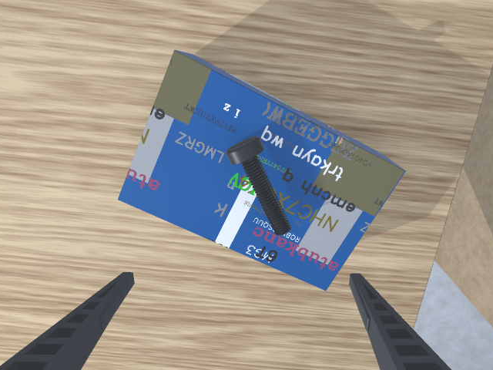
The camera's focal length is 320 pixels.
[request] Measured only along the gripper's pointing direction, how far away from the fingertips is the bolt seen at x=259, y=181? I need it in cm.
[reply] approximately 13.6 cm
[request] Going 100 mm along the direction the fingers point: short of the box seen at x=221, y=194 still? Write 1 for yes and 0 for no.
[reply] 1
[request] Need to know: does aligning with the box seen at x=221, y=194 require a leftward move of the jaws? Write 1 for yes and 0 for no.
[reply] 1
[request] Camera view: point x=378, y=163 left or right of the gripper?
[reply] right
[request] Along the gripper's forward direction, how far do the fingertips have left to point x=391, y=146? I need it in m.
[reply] approximately 0.224 m
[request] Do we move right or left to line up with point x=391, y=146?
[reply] right
